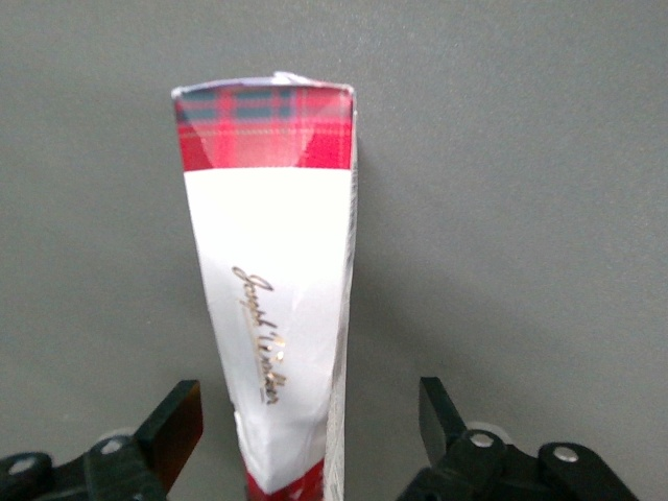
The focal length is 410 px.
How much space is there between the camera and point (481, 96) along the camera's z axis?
7.04 inches

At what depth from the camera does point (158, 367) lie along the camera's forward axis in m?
0.217

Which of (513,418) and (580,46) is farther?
(513,418)

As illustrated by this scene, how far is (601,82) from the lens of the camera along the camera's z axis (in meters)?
0.174

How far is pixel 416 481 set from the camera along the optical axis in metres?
0.084

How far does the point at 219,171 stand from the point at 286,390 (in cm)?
5.0

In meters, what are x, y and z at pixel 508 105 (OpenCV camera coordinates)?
(0.076, -0.067, 0.179)

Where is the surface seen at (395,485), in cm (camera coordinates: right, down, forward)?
(3.1, 12.5, 21.9)

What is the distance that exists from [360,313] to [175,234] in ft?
0.329

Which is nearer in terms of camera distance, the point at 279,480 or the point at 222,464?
the point at 279,480

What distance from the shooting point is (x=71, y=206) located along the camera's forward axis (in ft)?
0.668

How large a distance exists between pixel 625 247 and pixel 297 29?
0.180 meters

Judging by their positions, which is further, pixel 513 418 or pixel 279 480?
pixel 513 418

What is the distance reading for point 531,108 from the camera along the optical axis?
178 millimetres

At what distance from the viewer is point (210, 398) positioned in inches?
8.58

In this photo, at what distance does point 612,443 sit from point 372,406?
0.123m

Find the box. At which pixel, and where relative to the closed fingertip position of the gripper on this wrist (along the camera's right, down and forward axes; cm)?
(273, 283), offset (-0.1, -4.7, -7.7)

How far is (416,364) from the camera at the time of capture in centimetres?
20.5
